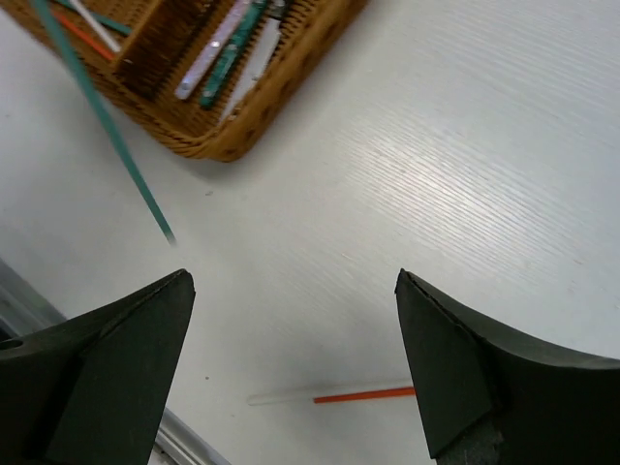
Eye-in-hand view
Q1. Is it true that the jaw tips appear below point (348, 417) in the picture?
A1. No.

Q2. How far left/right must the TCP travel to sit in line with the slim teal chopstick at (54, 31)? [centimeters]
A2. Left 22.5 centimeters.

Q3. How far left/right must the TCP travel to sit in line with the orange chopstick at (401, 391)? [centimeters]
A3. Right 7.8 centimeters.

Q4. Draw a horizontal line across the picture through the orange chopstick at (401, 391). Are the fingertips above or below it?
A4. Above.

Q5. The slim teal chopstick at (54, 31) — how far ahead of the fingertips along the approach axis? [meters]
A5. 0.273 meters.

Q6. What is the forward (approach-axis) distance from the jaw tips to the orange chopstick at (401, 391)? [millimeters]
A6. 13 millimeters.

